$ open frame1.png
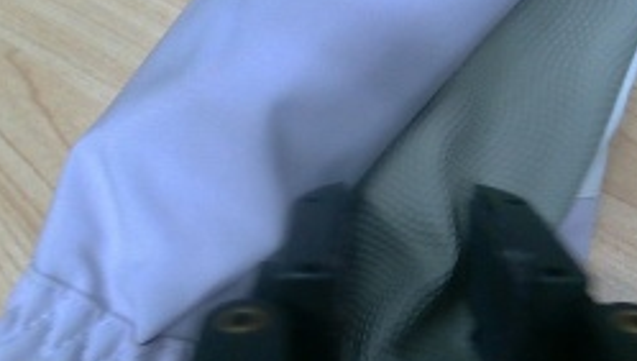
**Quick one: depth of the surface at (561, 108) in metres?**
The surface at (561, 108) is at a depth of 0.102m.

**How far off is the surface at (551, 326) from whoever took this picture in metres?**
The surface at (551, 326) appears at a camera distance of 0.071m.

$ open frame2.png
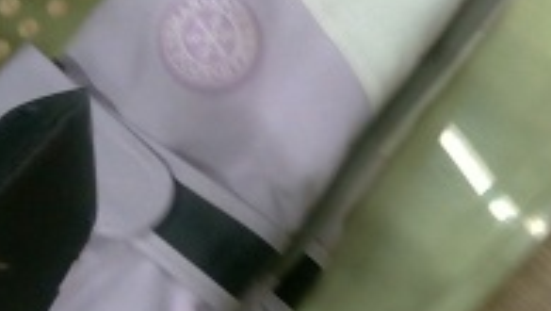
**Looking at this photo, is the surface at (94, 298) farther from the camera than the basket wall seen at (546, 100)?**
no

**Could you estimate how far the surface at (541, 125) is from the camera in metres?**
The camera is separated from the surface at (541, 125) by 0.220m.

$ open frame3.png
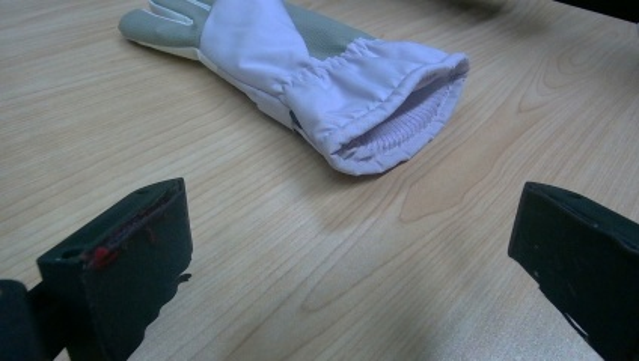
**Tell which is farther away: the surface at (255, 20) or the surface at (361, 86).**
Between the surface at (255, 20) and the surface at (361, 86), the object deeper in the scene is the surface at (255, 20).

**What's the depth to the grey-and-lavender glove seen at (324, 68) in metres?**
The depth at the grey-and-lavender glove seen at (324, 68) is 0.174m.

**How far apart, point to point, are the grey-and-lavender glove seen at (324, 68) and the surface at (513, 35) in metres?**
The distance of the grey-and-lavender glove seen at (324, 68) from the surface at (513, 35) is about 0.218m.

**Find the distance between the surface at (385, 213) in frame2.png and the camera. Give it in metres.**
Seen from the camera, the surface at (385, 213) in frame2.png lies at a depth of 0.216m.

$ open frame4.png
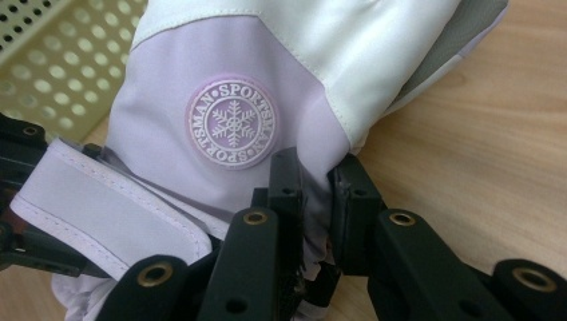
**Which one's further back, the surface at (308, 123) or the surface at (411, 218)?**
Depth comparison of the surface at (308, 123) and the surface at (411, 218): the farther is the surface at (308, 123).

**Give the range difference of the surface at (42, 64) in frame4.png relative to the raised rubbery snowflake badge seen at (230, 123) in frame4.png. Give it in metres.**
The depth of the surface at (42, 64) in frame4.png minus the depth of the raised rubbery snowflake badge seen at (230, 123) in frame4.png comes out to 0.121m.

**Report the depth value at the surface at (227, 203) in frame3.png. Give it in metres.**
The surface at (227, 203) in frame3.png lies at roughly 0.148m from the camera.

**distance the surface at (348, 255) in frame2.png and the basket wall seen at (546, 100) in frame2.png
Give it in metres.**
The estimated distance from the basket wall seen at (546, 100) in frame2.png to the surface at (348, 255) in frame2.png is 0.092m.

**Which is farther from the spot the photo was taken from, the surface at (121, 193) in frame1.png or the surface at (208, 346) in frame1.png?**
Looking at the surface at (121, 193) in frame1.png and the surface at (208, 346) in frame1.png, the one further back is the surface at (121, 193) in frame1.png.

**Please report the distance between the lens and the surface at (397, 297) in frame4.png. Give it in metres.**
The z-distance from the camera to the surface at (397, 297) in frame4.png is 0.065m.

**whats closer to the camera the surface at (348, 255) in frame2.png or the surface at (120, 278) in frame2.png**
Of the surface at (120, 278) in frame2.png and the surface at (348, 255) in frame2.png, the one nearer the lens is the surface at (120, 278) in frame2.png.

